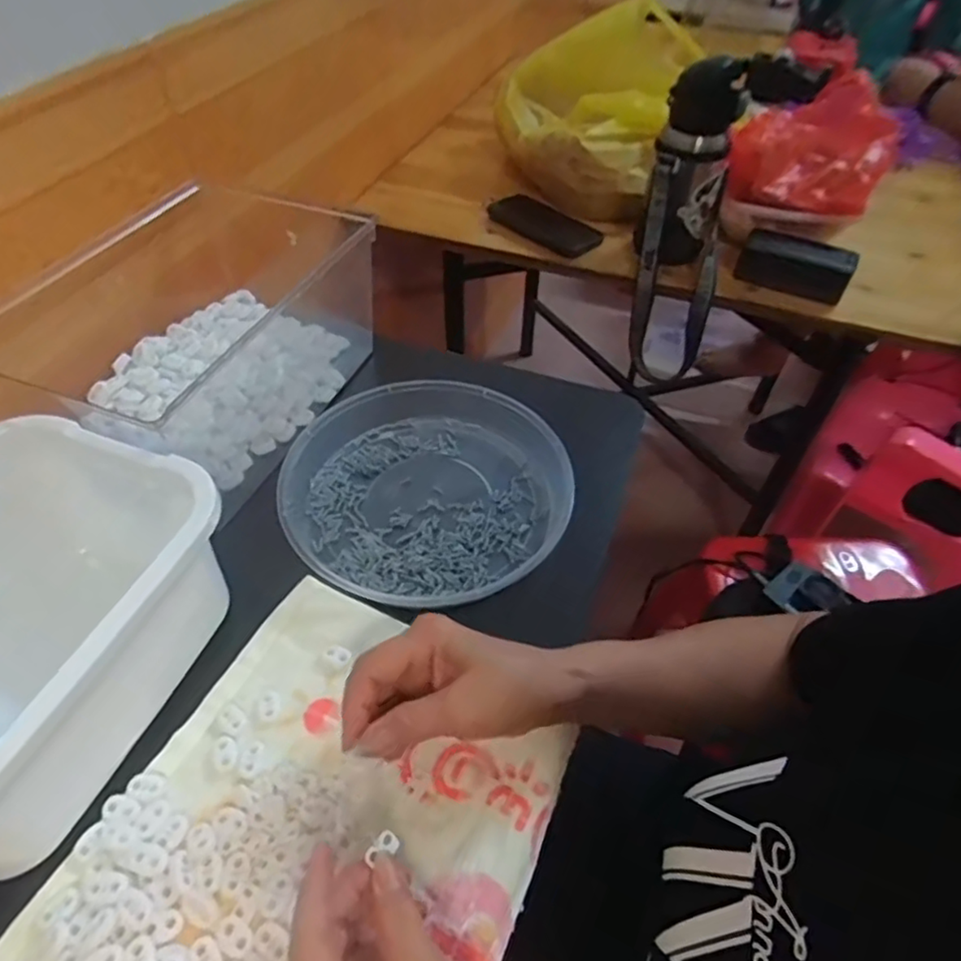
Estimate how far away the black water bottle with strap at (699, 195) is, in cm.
80.1
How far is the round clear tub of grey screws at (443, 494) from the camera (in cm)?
53.2
